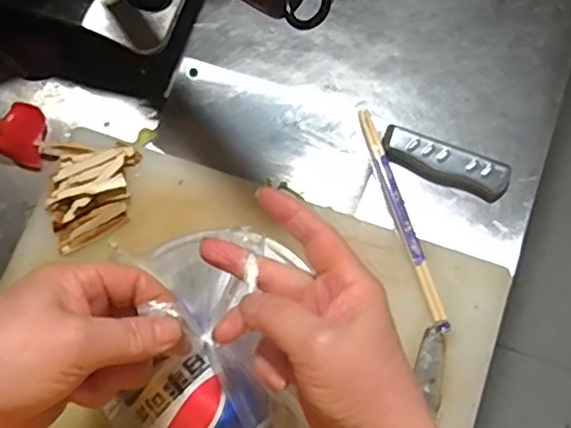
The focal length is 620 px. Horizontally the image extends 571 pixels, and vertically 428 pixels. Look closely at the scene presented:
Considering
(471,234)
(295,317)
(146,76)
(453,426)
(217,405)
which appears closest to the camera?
(295,317)

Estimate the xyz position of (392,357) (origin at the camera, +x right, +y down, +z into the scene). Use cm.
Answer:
(5.1, 6.9, 29.3)

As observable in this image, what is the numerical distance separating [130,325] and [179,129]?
285mm

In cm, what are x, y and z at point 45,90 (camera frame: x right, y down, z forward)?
(-21.7, -11.2, 57.3)

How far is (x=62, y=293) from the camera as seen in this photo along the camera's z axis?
30.0 centimetres

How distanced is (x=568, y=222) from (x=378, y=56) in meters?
0.974

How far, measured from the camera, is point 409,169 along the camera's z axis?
542 millimetres

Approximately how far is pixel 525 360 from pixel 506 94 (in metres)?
0.928

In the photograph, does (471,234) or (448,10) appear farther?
(448,10)

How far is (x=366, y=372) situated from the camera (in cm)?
28.2

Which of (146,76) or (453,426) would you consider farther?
(146,76)

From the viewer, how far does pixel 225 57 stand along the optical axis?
1.914ft

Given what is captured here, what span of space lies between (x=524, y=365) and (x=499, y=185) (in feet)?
3.063

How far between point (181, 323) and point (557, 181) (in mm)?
1281

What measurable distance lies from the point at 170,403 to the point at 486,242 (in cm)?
30.1

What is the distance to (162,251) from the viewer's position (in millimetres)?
441

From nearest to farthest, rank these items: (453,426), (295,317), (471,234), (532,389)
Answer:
(295,317) < (453,426) < (471,234) < (532,389)

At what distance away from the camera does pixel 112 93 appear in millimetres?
570

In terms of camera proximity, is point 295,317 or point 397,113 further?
point 397,113

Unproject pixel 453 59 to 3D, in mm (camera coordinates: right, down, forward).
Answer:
(158, -145, 574)

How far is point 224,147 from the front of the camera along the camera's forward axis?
553mm

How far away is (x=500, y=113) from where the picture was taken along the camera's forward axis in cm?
55.6

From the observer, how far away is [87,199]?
19.88 inches
